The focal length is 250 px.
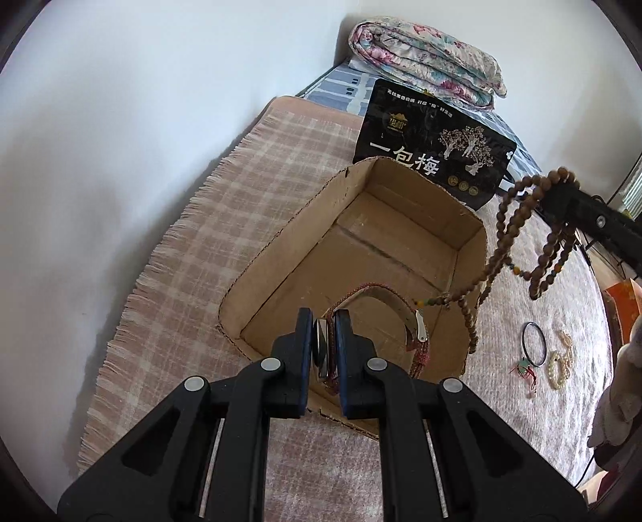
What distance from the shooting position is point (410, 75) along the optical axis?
81.1 centimetres

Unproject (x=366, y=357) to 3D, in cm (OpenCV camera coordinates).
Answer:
(1.6, 3.8, 8.3)

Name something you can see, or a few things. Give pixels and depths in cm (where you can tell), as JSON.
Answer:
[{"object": "small red-corded charm", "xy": [524, 368]}, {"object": "watch", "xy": [321, 353], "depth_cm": 10.1}, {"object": "pinkish bedspread", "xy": [522, 321], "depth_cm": 25.3}, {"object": "pale pearl bracelet", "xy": [560, 361]}, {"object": "thin reddish bead strand", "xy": [419, 357]}, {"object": "thin dark bangle", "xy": [534, 344]}]

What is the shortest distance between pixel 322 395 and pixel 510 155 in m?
0.402

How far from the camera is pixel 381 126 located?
307mm

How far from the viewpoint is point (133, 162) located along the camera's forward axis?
0.175 meters

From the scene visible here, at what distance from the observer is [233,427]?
0.160ft

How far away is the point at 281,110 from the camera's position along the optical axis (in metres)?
0.426

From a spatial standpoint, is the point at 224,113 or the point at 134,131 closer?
the point at 134,131

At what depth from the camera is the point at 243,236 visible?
259mm

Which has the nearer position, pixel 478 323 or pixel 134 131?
pixel 134 131

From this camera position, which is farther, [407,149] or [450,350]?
[407,149]

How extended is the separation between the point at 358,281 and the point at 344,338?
6.14 inches

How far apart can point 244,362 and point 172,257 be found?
131 mm

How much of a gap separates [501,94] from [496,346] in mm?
1143

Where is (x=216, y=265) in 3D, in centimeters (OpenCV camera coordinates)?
(-10.7, 1.2, 23.4)

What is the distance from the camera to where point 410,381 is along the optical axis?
67 mm

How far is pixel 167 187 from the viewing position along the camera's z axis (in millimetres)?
243
